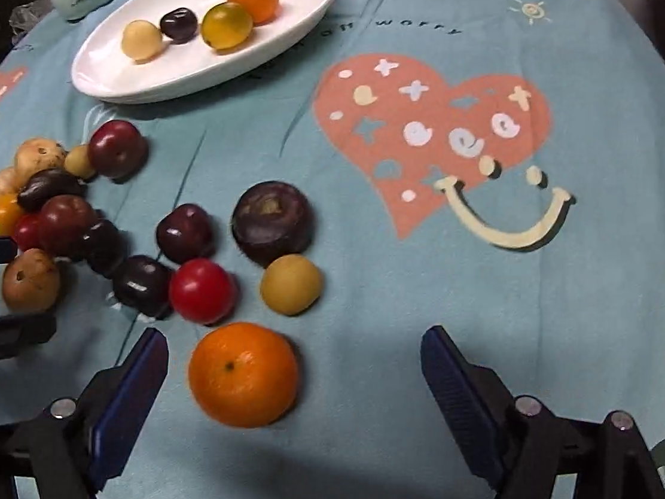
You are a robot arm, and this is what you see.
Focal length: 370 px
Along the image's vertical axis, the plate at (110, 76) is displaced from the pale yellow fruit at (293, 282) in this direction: up.
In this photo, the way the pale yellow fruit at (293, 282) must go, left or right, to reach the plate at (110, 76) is left.
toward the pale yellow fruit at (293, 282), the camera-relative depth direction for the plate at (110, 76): closer
